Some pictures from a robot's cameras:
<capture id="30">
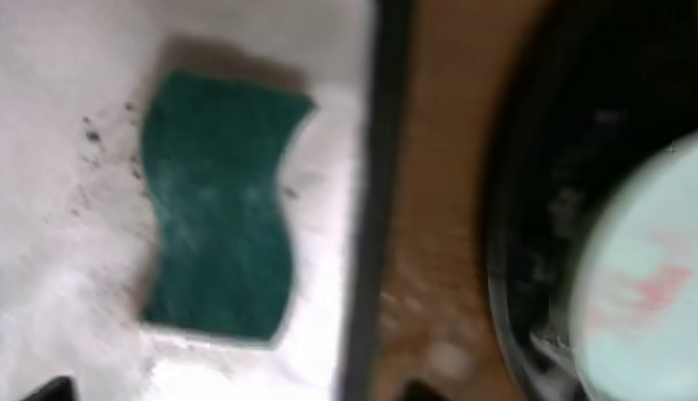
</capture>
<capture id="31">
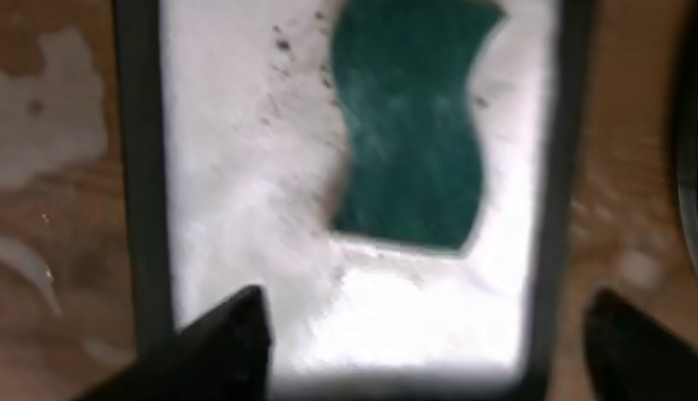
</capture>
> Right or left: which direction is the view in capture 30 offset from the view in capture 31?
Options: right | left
right
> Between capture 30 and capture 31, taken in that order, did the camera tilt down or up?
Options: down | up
down
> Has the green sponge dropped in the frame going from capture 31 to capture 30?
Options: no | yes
yes
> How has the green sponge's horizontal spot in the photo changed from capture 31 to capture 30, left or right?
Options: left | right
left
